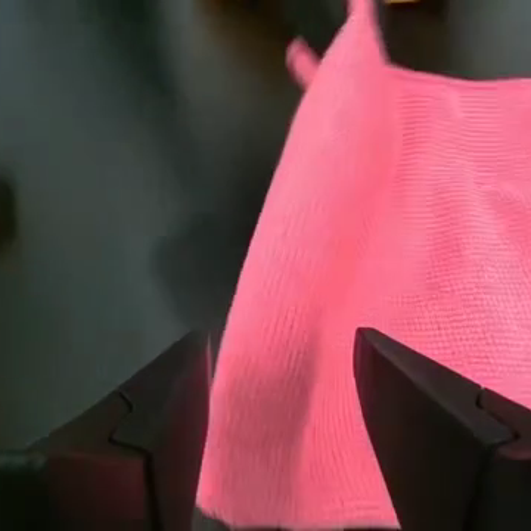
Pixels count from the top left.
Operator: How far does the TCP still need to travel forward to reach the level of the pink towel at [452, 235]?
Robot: 4.8 centimeters forward.
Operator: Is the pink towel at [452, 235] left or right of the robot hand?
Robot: I'd say right.
